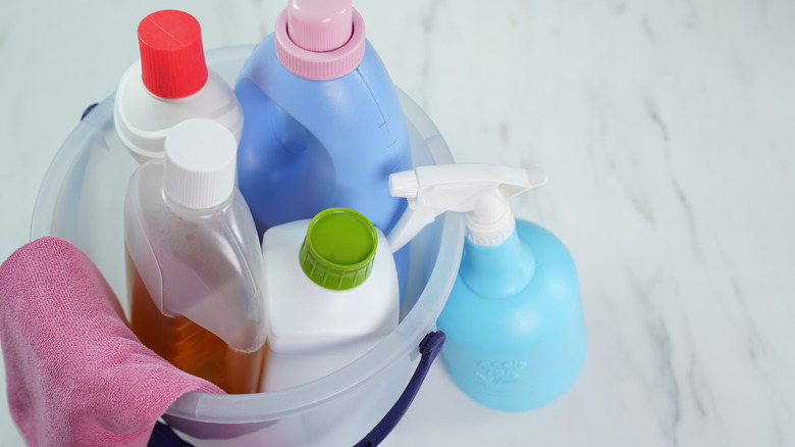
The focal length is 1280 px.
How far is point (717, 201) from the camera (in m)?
1.041
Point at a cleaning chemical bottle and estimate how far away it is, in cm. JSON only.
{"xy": [196, 259], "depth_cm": 74.5}
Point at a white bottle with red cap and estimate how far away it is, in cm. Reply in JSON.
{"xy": [170, 87], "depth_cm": 76.7}
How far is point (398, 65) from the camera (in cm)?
109.1
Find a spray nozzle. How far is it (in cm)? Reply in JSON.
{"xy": [461, 197], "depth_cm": 81.4}
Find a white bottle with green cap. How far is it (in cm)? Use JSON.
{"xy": [325, 294], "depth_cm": 77.2}
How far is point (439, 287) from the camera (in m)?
0.812
